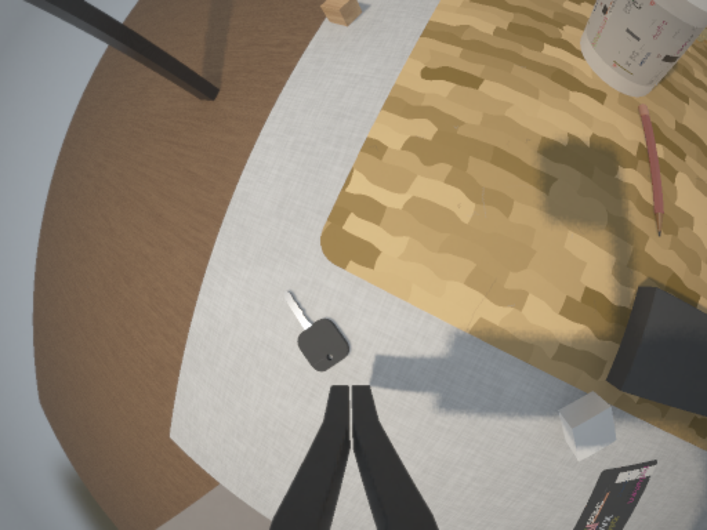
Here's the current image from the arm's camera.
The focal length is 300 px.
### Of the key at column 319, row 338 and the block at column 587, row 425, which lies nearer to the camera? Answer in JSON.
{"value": "block"}

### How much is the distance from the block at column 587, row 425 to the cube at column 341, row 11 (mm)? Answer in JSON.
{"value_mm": 298}

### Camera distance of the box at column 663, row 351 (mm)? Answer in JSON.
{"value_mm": 93}

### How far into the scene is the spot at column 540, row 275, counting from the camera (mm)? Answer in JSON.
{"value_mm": 137}

